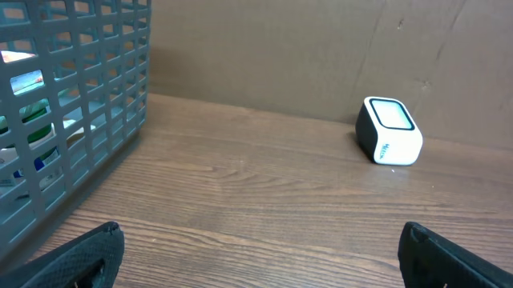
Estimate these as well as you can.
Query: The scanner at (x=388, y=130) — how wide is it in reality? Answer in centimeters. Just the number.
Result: 11.9
